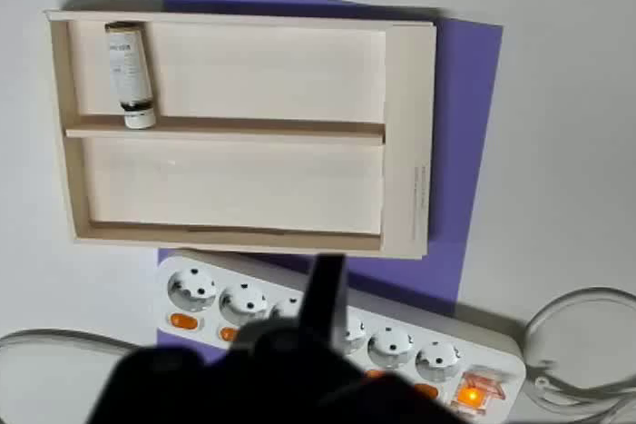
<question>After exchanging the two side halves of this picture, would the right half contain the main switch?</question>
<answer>No.</answer>
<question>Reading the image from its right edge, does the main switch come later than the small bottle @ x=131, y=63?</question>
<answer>No.</answer>
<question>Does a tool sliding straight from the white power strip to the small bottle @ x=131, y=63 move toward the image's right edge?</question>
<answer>No.</answer>
